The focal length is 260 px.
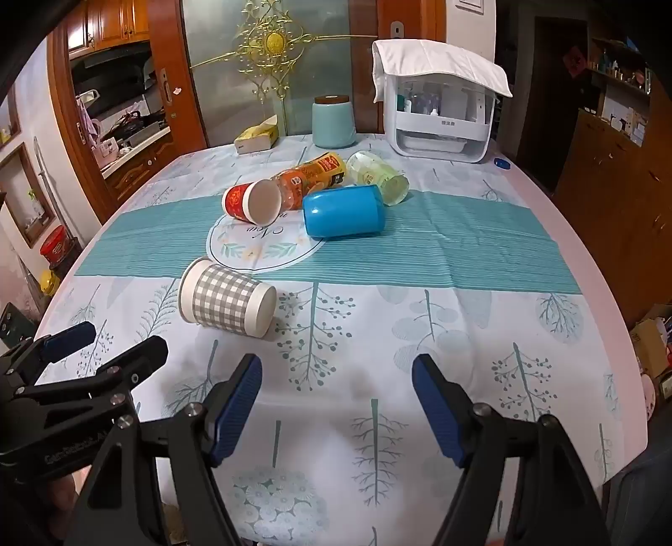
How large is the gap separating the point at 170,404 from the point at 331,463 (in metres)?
0.168

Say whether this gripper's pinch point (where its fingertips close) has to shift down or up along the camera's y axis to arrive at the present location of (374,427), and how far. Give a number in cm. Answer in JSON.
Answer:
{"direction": "down", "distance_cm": 7.8}

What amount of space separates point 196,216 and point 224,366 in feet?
1.037

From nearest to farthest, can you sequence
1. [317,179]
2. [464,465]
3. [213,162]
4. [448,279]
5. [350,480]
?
[464,465]
[350,480]
[448,279]
[317,179]
[213,162]

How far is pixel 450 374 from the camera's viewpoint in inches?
8.45

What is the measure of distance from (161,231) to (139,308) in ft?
0.625

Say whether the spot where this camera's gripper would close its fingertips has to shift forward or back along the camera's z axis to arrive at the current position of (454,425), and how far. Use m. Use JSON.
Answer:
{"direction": "back", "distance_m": 0.058}

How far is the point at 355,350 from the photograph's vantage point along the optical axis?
23.8cm

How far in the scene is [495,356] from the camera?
22.0cm

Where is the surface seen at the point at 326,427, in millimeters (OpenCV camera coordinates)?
(-9, 115, 192)

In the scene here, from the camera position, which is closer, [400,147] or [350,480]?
[350,480]

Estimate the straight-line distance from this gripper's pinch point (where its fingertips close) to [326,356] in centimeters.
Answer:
11.1

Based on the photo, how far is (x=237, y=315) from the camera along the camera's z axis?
21.2 centimetres

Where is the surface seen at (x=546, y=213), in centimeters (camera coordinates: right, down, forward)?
(44.1, -16.0, 38.9)

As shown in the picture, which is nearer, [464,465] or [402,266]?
[464,465]

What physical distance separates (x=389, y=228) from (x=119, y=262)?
48.3 centimetres

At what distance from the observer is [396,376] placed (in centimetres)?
21.9

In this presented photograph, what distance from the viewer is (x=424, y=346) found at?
0.236m

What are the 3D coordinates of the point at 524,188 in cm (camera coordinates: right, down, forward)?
(44.2, -23.8, 45.3)

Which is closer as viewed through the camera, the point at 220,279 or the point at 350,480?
the point at 350,480

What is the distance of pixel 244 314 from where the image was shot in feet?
0.698

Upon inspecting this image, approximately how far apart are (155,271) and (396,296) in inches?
13.80

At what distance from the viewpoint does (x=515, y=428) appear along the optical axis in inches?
2.61

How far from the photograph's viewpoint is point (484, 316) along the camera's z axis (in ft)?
0.827

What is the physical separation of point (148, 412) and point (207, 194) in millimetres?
436

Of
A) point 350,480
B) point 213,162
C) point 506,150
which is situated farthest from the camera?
point 506,150

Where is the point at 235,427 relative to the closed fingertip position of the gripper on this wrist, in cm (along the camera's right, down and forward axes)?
(-3.9, 1.6, -4.8)
